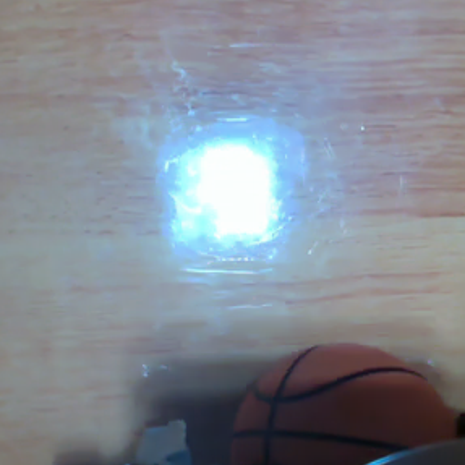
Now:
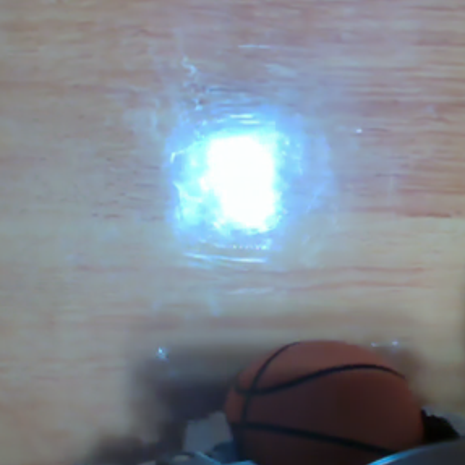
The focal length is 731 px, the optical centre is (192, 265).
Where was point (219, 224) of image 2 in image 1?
[220, 235]
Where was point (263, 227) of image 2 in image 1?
[266, 236]
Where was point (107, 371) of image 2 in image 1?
[108, 399]
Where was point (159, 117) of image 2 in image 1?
[150, 125]
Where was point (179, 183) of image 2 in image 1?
[174, 194]
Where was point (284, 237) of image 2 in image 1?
[289, 245]
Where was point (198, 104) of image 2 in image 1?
[190, 109]
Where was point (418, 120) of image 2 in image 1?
[425, 114]
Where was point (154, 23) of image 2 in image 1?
[140, 26]
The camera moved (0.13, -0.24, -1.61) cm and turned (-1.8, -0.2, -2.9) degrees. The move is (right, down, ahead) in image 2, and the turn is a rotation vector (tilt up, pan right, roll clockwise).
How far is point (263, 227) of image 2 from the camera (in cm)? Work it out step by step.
Same point in image 1: (266, 236)
Lens distortion: small
With the camera's turn undone = (266, 236) rotated by (1.8, 0.2, 2.9) degrees = (271, 217)
Disparity in y = 217 - 227 = -10 px
Pixels from centre = 217 - 265 = -48 px
Depth = (focal length * move down - pixels from centre * move ahead) / disparity = (731 * (-0.24) - (-48) * (-1.61)) / (-10) = (-175.44 - 77.28) / (-10) = -252.72 / (-10) = 25.3 cm
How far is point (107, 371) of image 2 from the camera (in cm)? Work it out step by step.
Same point in image 1: (108, 399)
Lens distortion: small
With the camera's turn undone = (108, 399) rotated by (1.8, 0.2, 2.9) degrees = (105, 371)
Disparity in x = 105 - 107 = -2 px, too small to triangulate
Estimated depth ≈ 25.0 cm
